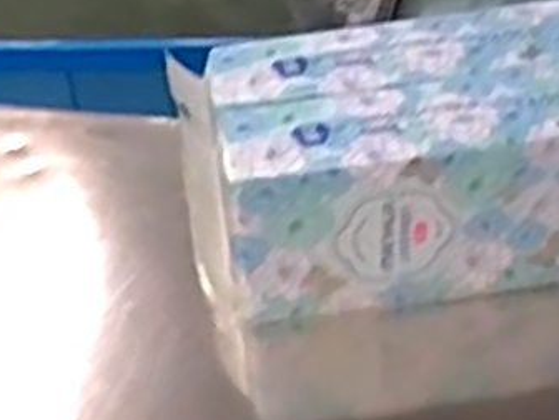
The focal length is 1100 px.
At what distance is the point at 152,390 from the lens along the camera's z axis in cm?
94.6

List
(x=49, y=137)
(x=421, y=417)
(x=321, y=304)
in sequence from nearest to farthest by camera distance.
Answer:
(x=321, y=304) → (x=421, y=417) → (x=49, y=137)

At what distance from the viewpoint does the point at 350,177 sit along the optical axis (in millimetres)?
817

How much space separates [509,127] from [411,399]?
288 mm

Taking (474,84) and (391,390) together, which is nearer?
(474,84)

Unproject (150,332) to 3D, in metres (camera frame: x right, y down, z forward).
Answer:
(-0.114, 0.108, 0.975)

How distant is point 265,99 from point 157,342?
248 mm

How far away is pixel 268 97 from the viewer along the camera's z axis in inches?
34.63

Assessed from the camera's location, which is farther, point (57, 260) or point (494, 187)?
point (57, 260)

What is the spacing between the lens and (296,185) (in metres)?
0.82

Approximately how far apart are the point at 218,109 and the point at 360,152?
12.8cm

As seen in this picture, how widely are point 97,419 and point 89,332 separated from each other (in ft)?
0.27

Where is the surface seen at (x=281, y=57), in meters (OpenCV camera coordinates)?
(0.002, -0.128, 0.924)

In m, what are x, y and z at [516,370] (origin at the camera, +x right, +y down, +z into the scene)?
(0.209, 0.142, 0.991)

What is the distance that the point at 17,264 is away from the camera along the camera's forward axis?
1.02 m

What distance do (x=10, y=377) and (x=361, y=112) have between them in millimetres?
382

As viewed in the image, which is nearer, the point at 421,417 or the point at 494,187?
the point at 494,187

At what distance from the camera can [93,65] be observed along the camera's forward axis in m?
1.74

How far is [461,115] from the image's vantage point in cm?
85.1

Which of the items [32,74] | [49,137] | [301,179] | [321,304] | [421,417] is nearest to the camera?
[301,179]

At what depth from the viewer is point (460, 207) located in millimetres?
862

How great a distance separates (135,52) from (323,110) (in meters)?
0.88

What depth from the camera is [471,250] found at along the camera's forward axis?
90.0cm
